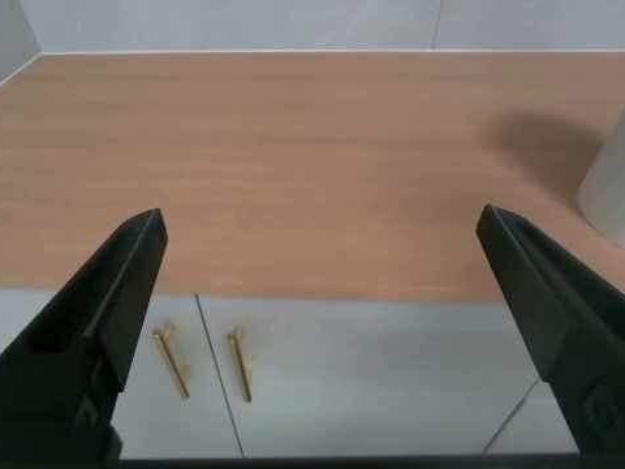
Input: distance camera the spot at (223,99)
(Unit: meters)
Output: 0.70 m.
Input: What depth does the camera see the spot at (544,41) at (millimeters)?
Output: 852 mm.
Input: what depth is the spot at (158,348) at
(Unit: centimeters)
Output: 51 cm.
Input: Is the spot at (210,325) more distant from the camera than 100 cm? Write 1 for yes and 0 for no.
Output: 0
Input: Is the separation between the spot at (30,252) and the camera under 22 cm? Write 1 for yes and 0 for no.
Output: 0
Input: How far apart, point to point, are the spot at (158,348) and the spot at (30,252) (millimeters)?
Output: 180 mm.
